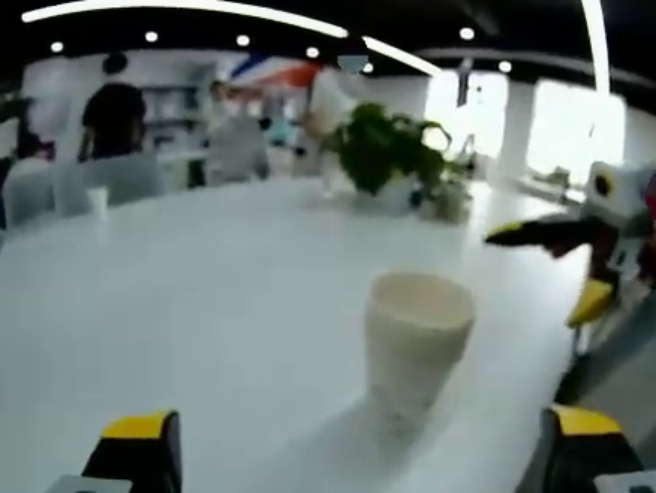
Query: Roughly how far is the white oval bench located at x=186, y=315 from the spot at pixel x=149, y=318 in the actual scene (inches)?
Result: 2.1 in
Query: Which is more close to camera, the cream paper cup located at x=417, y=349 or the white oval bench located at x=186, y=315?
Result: The cream paper cup
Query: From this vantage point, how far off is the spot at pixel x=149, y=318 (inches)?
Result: 13.8 in
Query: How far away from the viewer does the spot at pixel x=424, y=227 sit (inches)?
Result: 30.7 in
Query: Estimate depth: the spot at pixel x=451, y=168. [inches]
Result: 32.0 in
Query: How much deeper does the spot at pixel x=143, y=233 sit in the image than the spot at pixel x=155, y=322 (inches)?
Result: 12.3 in
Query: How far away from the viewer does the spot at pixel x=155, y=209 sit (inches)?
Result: 34.3 in
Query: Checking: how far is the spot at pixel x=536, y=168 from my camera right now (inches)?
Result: 174.2 in
